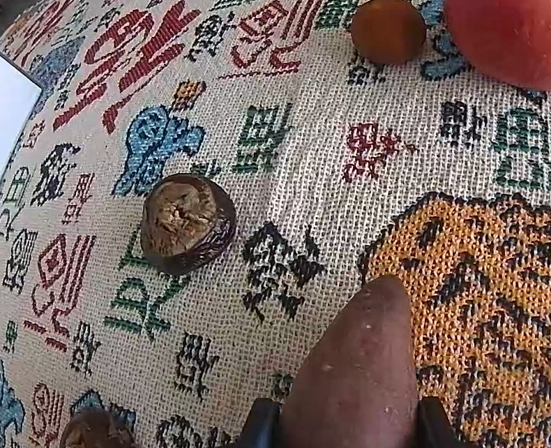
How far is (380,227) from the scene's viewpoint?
0.143m

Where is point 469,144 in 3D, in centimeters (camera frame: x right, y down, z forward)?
(6.8, -3.1, 14.2)

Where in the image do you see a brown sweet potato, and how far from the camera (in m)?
(352, 442), 0.085 m

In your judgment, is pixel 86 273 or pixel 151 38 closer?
pixel 86 273

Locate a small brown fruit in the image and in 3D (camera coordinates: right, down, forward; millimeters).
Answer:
(388, 30), at (41, -79, 154)

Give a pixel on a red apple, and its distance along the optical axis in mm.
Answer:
(530, 5), 103 mm

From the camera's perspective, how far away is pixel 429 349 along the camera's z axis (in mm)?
119

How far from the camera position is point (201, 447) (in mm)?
137

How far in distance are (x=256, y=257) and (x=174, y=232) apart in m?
0.032

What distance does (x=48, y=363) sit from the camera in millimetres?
189

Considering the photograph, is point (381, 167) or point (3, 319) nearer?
point (381, 167)

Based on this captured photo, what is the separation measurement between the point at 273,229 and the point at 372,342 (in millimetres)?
70

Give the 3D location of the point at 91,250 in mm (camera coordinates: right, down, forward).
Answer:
(-94, 10, 204)

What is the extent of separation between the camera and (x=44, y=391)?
18.4cm

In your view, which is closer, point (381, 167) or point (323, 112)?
point (381, 167)

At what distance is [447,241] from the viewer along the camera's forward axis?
13.1cm

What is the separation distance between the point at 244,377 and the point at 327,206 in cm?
6.8

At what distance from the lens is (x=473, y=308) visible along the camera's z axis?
0.389ft

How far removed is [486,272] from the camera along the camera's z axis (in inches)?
4.77

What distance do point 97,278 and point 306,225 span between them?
0.107 metres
